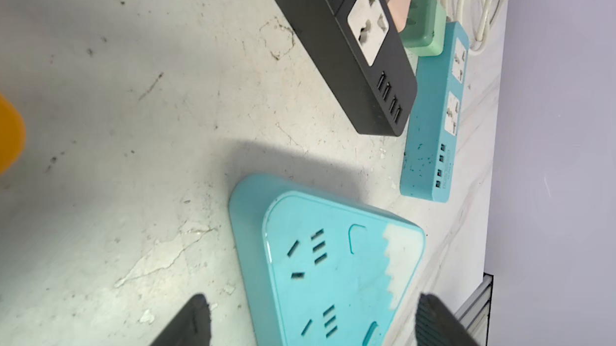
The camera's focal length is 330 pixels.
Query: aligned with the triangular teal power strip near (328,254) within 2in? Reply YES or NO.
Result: YES
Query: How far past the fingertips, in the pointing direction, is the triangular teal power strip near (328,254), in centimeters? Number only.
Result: 6.0
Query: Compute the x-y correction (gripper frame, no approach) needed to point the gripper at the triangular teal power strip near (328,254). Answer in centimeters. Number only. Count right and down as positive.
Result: 0.6, 4.0
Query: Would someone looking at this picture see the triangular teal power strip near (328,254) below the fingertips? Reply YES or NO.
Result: NO
